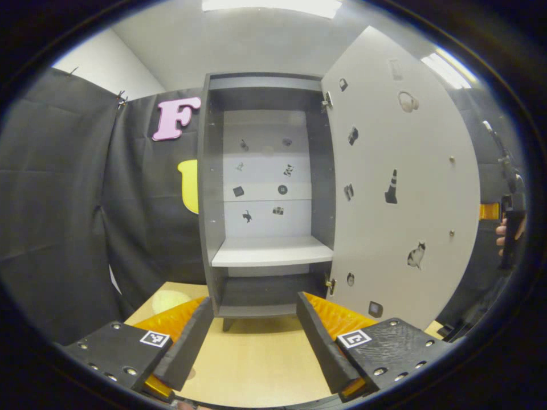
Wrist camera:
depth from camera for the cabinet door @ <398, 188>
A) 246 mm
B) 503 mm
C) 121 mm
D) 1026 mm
A) 246 mm
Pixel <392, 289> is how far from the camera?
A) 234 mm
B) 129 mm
A) 234 mm
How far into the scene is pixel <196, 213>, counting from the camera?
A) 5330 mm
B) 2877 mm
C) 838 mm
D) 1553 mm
C) 838 mm
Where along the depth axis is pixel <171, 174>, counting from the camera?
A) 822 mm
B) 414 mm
A) 822 mm
